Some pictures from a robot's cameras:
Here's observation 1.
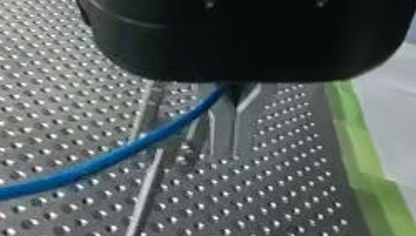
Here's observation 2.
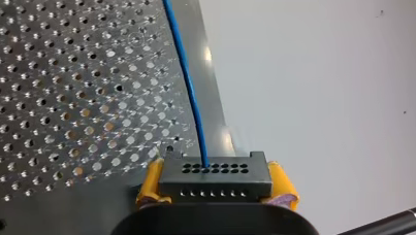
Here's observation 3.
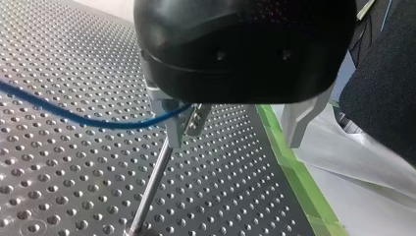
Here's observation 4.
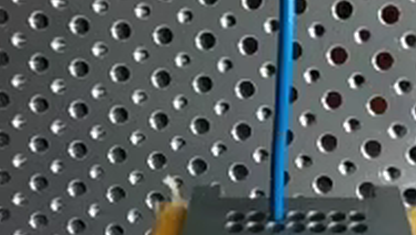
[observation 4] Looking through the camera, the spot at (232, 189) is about 31 centimeters away.
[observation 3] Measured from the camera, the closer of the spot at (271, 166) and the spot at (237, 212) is the spot at (237, 212).
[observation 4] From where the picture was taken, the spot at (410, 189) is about 30 centimeters away.
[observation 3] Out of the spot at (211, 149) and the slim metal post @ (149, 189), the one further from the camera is the spot at (211, 149).
